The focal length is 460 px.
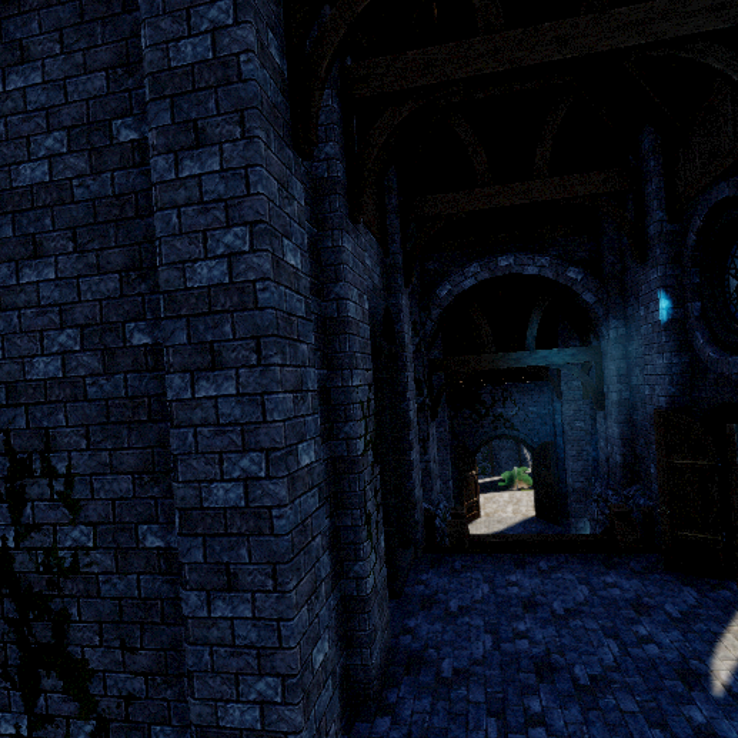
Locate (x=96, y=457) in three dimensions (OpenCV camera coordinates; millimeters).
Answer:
(-2124, 703, 3667)

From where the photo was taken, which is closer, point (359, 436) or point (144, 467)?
point (144, 467)

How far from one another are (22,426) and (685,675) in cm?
695

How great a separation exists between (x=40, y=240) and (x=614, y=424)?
11.1 m

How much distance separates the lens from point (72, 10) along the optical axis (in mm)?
3770

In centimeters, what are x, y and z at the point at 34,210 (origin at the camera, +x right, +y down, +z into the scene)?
(-265, -125, 383)

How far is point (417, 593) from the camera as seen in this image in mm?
7203

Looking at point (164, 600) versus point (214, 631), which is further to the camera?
point (164, 600)

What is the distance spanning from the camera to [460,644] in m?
5.69

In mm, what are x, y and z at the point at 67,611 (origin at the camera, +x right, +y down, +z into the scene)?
(-2397, 1951, 3711)

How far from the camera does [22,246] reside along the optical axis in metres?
3.85

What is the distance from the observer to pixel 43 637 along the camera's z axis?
3.76 meters

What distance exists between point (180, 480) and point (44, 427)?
4.85ft

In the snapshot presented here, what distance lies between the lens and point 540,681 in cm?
485

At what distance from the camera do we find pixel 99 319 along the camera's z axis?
3.68 m

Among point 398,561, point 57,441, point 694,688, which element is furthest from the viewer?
point 398,561

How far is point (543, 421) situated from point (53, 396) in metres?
19.1

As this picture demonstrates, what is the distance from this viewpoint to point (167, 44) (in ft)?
10.6

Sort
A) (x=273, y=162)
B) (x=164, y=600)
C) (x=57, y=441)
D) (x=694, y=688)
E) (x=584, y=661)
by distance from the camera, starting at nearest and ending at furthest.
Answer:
(x=273, y=162), (x=164, y=600), (x=57, y=441), (x=694, y=688), (x=584, y=661)

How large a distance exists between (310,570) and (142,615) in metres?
1.41

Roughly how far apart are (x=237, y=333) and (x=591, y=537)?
26.4 feet

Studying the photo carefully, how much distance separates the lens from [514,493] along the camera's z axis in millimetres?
24443
